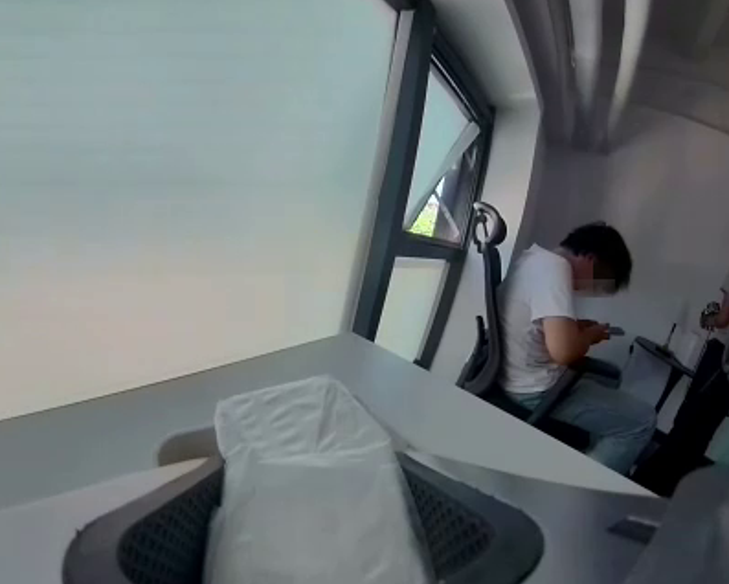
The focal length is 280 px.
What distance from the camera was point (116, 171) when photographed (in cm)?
34.2

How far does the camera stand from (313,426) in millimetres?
79

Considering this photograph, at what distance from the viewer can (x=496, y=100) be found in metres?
1.33

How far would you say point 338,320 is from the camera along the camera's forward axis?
98.1 cm

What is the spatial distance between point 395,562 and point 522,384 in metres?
1.10

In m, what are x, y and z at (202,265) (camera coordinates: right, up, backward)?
(-0.343, 0.064, -0.531)

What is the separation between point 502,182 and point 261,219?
1380 millimetres

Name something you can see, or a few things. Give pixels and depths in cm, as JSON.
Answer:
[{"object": "packet", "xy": [311, 533], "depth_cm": 6.1}]

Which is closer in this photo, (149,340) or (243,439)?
(243,439)

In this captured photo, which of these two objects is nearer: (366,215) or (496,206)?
(366,215)

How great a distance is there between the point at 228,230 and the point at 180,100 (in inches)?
11.23

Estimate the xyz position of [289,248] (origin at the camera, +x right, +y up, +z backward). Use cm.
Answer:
(-19.7, 11.8, -71.6)

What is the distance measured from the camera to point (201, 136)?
1.483 ft

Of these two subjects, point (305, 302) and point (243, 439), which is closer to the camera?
point (243, 439)

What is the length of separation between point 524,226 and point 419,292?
71.6cm

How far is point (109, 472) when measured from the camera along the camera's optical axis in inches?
3.97

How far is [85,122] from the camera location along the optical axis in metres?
0.27

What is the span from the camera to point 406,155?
2.788ft
